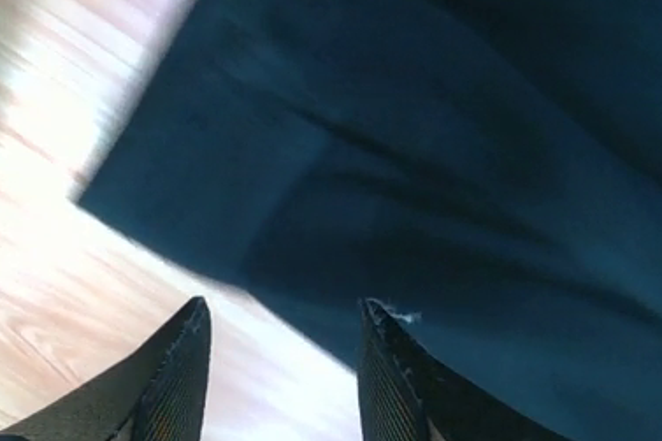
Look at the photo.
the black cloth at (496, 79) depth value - 14.0 cm.
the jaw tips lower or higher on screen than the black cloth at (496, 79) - Lower.
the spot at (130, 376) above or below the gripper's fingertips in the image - Below.
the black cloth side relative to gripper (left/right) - Right.
